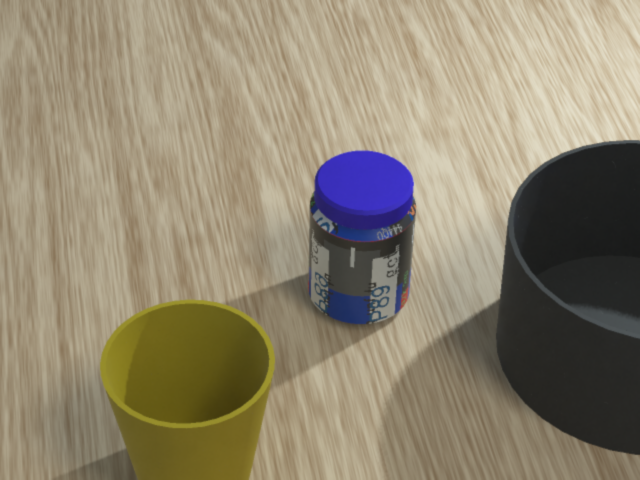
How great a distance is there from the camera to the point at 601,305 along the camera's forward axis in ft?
3.056

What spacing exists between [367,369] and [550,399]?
4.40 inches

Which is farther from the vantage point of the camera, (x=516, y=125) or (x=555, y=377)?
(x=516, y=125)

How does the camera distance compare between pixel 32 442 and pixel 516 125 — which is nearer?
pixel 32 442

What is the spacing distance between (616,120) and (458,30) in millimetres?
153

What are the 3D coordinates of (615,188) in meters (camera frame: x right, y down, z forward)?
(0.183, -0.032, 0.928)

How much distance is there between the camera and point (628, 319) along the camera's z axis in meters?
0.923

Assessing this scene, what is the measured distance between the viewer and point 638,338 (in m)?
0.785

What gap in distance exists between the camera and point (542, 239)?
36.65 inches

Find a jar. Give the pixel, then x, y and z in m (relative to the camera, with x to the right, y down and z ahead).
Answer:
(361,237), at (0.024, -0.001, 0.867)

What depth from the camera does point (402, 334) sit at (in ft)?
3.003

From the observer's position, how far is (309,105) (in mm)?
1083

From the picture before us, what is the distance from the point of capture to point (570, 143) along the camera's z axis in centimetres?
105.6

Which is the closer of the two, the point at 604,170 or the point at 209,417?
the point at 209,417

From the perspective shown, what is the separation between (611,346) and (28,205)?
16.15 inches

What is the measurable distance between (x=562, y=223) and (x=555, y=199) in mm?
25

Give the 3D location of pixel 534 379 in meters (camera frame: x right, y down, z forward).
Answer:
(0.123, 0.080, 0.856)

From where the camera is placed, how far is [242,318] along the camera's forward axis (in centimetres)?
80.1
